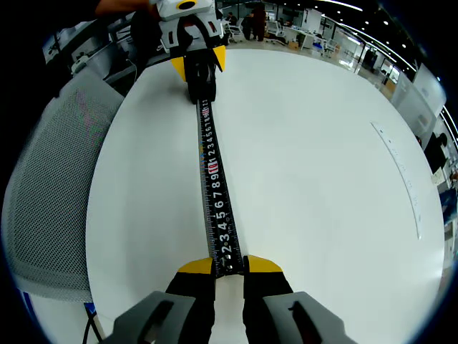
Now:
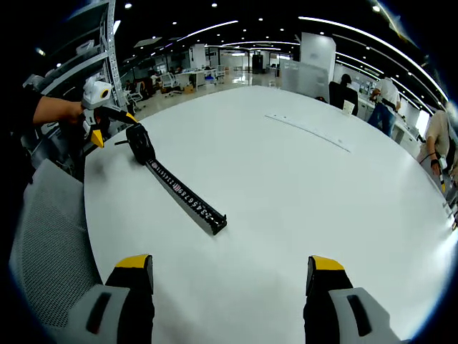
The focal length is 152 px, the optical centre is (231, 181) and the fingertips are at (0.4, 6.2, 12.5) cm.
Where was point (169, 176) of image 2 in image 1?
[211, 130]
